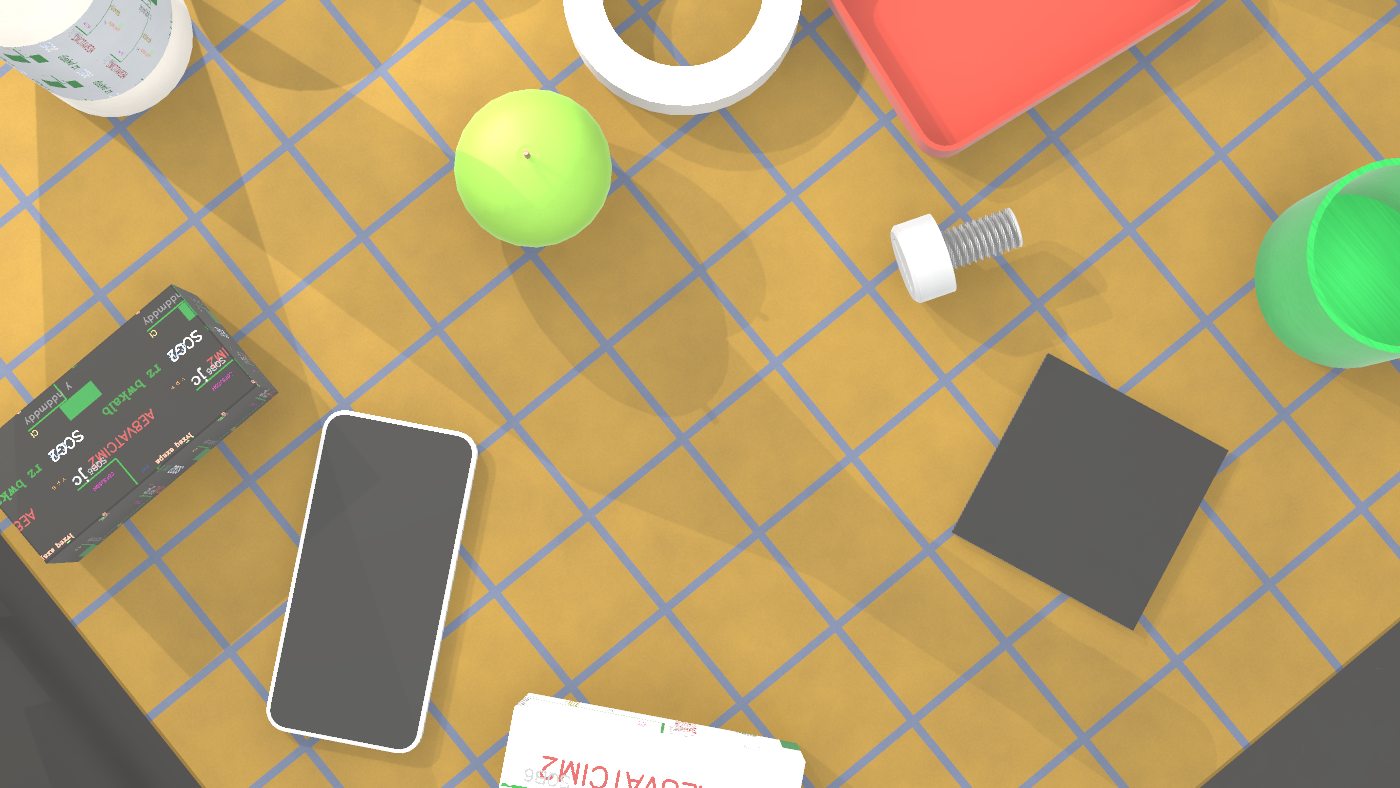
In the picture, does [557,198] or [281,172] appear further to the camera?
[281,172]

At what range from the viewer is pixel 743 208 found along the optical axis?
1.022 metres

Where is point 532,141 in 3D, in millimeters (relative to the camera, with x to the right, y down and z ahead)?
(-74, -112, 957)

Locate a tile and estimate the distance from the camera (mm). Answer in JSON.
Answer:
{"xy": [1090, 491], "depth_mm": 1010}

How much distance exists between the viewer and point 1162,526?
3.309 feet

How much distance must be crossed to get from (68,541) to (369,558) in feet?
0.442

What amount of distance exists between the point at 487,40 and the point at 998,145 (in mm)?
248

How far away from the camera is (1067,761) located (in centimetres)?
100.6

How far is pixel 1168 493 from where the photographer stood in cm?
101.0

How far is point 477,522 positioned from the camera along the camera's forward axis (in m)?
1.013

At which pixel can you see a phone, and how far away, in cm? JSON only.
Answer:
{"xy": [372, 582], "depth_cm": 100.3}

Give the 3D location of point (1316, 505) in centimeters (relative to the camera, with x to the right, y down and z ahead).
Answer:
(28.9, 5.2, 101.3)

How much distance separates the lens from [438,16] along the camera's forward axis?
1.027 m

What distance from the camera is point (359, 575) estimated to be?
3.291 feet

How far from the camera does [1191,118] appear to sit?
3.361 ft

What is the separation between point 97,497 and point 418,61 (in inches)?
9.95

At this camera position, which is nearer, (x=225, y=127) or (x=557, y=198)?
(x=557, y=198)

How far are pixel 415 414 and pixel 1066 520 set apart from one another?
309 millimetres
